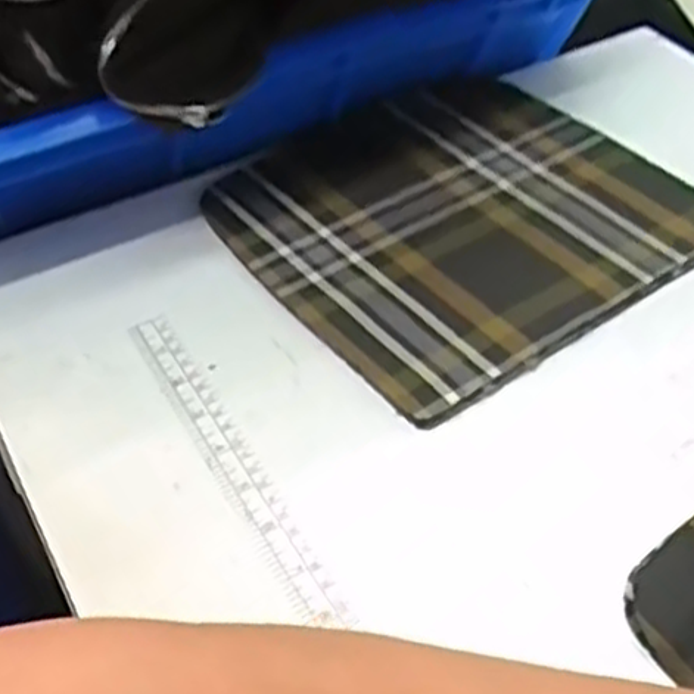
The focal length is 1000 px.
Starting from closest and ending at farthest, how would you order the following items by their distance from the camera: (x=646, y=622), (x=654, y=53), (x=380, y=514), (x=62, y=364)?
(x=646, y=622) < (x=380, y=514) < (x=62, y=364) < (x=654, y=53)

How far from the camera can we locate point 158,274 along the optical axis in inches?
22.37

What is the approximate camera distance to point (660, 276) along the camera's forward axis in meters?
0.550

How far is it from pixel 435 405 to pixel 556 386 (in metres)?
0.062

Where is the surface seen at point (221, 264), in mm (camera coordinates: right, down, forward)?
(-71, -47, 564)

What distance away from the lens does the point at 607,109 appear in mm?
679

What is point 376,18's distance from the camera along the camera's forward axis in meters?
0.610

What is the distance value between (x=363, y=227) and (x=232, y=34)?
0.438ft

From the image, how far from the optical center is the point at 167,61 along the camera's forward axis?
55.0 centimetres

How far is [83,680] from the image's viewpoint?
0.242m

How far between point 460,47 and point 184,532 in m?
0.396

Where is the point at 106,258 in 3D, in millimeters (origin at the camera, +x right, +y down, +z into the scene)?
(-141, -52, 582)

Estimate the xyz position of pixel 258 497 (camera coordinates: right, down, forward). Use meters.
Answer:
(-0.040, 0.068, 0.452)

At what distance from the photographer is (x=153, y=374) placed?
507 millimetres

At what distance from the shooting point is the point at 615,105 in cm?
68.2

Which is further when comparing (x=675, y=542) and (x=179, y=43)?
(x=179, y=43)

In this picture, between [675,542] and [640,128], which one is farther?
[640,128]

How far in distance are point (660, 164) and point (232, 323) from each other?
29.1cm

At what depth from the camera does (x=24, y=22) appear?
1.684 feet

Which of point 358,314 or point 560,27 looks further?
point 560,27

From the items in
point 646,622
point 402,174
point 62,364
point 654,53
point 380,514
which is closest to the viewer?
point 646,622

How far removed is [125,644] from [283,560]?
0.577 ft

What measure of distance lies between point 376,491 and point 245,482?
0.061 meters
